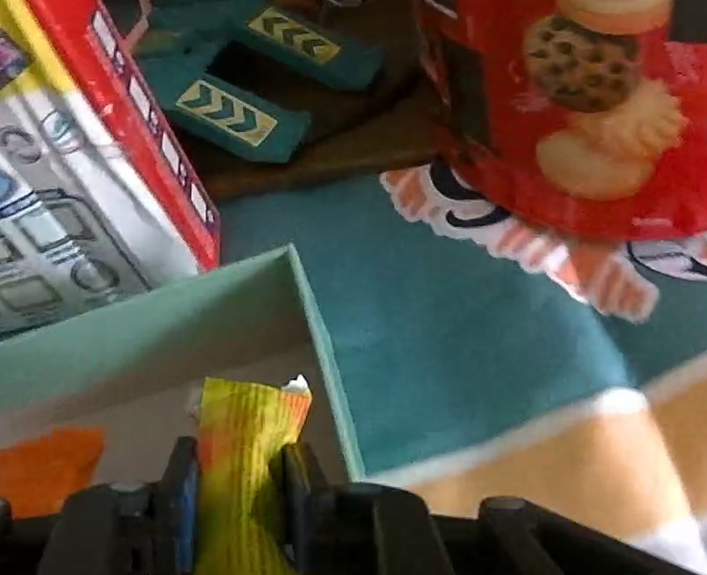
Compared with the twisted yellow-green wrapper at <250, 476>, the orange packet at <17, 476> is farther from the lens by 0.13 metres.
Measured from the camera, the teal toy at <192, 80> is 0.34 metres away.
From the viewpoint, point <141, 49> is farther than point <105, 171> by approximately 0.10 metres.
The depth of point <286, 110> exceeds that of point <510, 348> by 0.09 metres.
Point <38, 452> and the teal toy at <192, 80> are 0.21 metres apart.
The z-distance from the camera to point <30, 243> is 0.27 metres.
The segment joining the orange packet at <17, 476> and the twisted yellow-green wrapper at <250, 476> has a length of 0.19 metres.
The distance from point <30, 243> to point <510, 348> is 0.21 metres.
